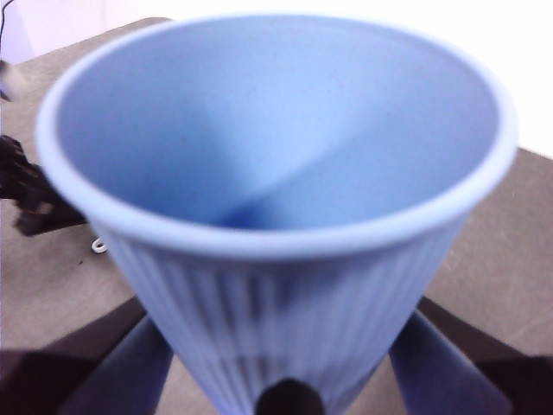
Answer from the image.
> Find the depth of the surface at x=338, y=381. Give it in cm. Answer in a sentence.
I'd say 8.0 cm.
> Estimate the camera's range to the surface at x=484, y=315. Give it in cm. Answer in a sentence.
It's 47.4 cm away.
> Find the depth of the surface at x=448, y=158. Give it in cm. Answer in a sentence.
It's 8.0 cm away.
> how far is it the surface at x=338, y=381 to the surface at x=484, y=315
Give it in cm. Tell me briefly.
Somewhere around 46.6 cm.
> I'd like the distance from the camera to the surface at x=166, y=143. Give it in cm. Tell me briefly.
Looks like 10.2 cm.
